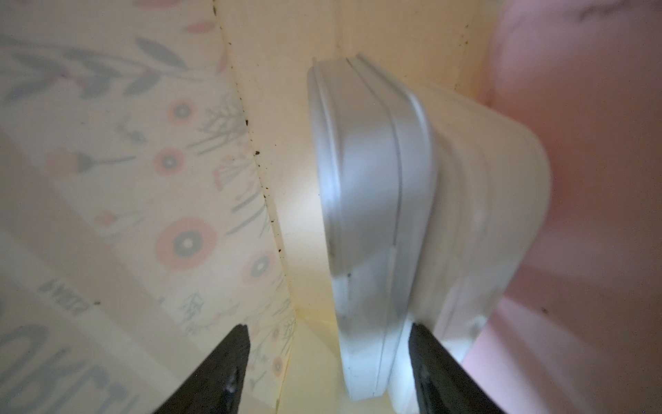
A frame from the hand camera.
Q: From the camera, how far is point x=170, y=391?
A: 16.5 cm or so.
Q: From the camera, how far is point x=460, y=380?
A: 6.5 cm or so.
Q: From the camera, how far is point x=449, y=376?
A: 6.7 cm or so.
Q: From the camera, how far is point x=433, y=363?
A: 7.5 cm or so.
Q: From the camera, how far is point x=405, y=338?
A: 10.9 cm or so.
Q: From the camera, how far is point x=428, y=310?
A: 9.1 cm or so.
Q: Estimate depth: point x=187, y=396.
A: I'd say 6.1 cm.
